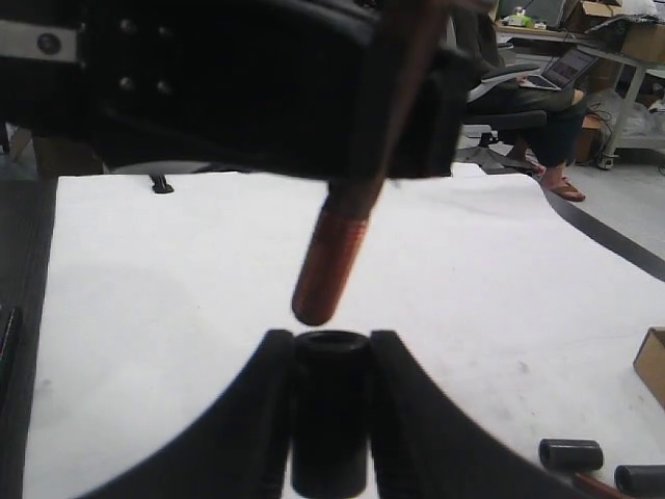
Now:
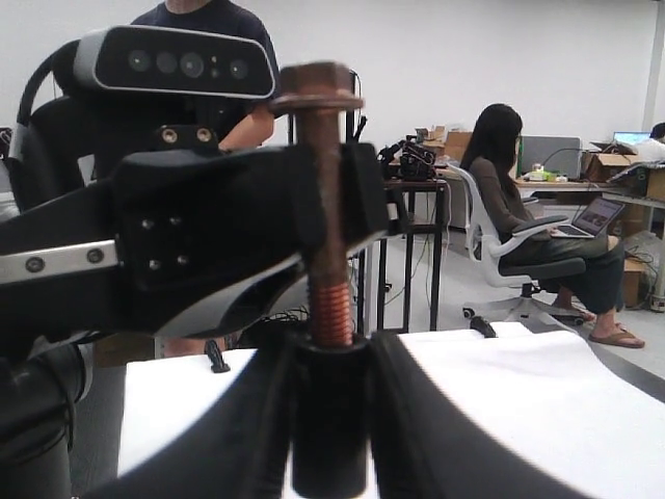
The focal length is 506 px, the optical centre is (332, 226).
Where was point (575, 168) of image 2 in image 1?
[556, 16]
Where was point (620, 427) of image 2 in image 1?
[559, 266]
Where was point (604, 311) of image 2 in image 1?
[554, 165]
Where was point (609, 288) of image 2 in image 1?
[563, 143]
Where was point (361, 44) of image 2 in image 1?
out of view
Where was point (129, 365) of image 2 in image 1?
[61, 179]
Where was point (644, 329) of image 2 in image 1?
[588, 184]
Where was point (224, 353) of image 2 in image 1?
[168, 176]
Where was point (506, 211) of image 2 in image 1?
[479, 55]
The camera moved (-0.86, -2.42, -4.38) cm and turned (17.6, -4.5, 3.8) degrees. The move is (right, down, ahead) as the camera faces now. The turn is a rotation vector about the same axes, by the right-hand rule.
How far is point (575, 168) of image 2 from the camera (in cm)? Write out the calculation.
Same point in image 1: (556, 16)
Lens distortion: small
With the camera's turn undone = (556, 16) rotated by (-17.6, 4.5, -3.8) degrees = (576, 163)
Shift in y = 163 - 168 = -5 px, too small to triangulate
Estimated depth: about 366.1 cm
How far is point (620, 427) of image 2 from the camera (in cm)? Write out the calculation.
Same point in image 1: (559, 266)
Lens distortion: small
With the camera's turn undone = (559, 266) rotated by (-17.6, 4.5, -3.8) degrees = (636, 418)
Shift in x = 636 - 620 = 16 px
Pixels from centre = 636 - 332 = 304 px
Depth = (focal length * move right - pixels from centre * move ahead) / shift = (506 * (-0.86) - 304 * (-4.38)) / 16 = (-435.16 - (-1331.52)) / 16 = 896.36 / 16 = 56.0 cm
